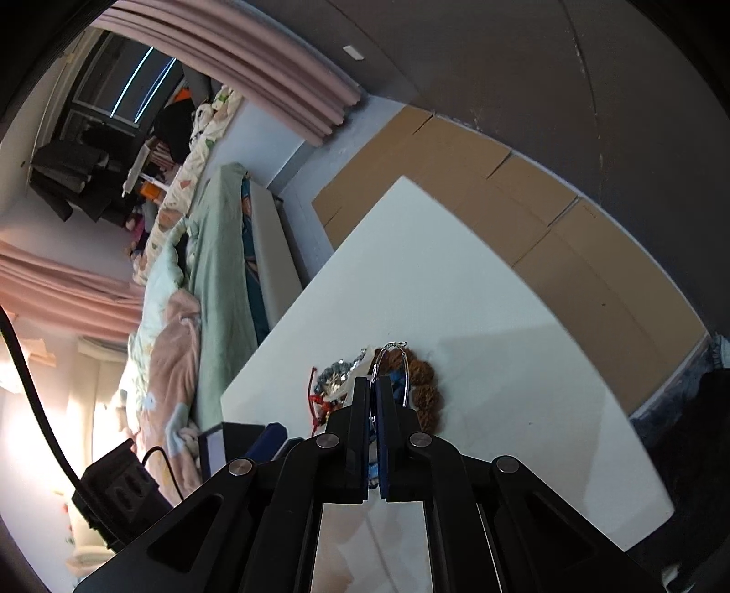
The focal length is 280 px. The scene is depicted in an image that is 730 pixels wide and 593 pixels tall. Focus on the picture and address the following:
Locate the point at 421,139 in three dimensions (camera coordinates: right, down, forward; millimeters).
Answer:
(199, -667, 912)

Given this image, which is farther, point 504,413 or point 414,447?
point 504,413

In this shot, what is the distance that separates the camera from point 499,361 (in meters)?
0.165

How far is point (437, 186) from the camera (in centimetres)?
81.1

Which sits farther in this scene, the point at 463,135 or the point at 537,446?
the point at 463,135

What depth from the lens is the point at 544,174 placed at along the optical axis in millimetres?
575

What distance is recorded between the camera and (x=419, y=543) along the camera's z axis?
15.9cm

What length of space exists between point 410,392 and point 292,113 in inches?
59.69

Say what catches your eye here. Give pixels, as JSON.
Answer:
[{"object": "hoop", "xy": [393, 369]}]

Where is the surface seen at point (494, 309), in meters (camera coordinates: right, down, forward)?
(0.084, -0.003, 0.175)

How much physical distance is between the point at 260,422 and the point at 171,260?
0.778m

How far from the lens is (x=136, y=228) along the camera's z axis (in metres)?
1.803

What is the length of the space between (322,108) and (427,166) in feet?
2.632

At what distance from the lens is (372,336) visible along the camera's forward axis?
24.4cm

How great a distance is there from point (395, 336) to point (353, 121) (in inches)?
60.43

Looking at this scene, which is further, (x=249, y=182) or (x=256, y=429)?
(x=249, y=182)

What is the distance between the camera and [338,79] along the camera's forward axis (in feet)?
3.628

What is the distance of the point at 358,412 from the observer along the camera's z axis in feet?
0.318
